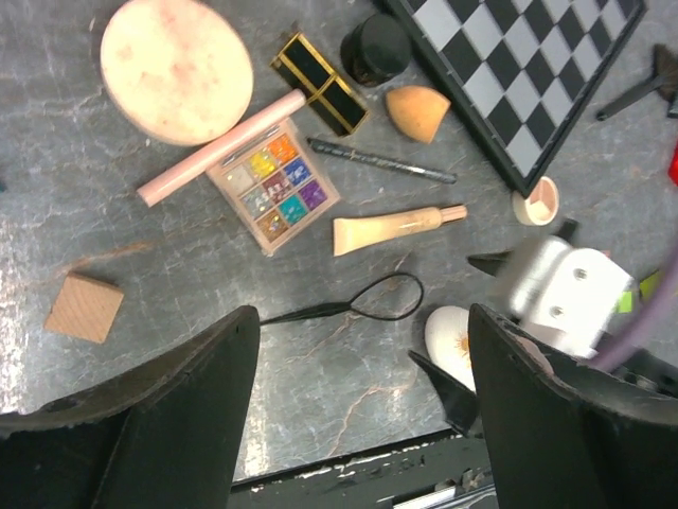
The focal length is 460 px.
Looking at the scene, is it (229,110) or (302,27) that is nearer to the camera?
(229,110)

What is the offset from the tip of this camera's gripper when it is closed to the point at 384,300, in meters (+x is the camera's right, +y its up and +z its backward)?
(0.030, -0.019, -0.228)

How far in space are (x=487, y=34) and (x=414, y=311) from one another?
251 millimetres

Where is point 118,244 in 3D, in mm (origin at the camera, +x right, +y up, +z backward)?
(-134, 6, -287)

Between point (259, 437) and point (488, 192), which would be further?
point (488, 192)

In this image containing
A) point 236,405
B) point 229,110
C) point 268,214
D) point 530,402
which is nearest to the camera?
point 530,402

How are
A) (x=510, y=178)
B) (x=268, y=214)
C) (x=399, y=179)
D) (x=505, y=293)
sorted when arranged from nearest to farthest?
1. (x=505, y=293)
2. (x=268, y=214)
3. (x=399, y=179)
4. (x=510, y=178)

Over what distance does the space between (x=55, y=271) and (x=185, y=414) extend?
22.7cm

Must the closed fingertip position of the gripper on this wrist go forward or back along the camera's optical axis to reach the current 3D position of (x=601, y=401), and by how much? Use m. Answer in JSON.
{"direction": "back", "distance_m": 0.080}

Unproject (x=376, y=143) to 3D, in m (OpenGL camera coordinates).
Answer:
(0.031, 0.089, -0.369)

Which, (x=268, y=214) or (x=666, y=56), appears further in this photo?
(x=666, y=56)

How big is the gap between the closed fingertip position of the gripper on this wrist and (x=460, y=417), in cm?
12.6

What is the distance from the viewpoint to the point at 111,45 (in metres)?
0.27

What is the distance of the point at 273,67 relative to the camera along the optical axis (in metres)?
0.33

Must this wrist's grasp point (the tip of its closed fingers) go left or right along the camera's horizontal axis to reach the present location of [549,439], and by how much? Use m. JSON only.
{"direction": "right", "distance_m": 0.031}

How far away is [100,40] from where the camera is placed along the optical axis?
0.28 metres

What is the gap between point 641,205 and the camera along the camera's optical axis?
0.55m

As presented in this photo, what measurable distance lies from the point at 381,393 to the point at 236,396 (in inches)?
10.78

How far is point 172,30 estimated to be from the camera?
284 millimetres

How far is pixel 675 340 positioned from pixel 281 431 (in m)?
0.58

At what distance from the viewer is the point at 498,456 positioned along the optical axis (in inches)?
4.36

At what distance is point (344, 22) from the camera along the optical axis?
1.157ft

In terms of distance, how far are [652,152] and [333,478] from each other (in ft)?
1.81

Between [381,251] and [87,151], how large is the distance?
0.707 ft

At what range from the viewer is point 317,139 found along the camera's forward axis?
1.111 ft

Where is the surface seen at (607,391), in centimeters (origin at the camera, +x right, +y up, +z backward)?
(4.5, -2.3, -7.4)

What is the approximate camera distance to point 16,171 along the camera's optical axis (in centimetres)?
26.2
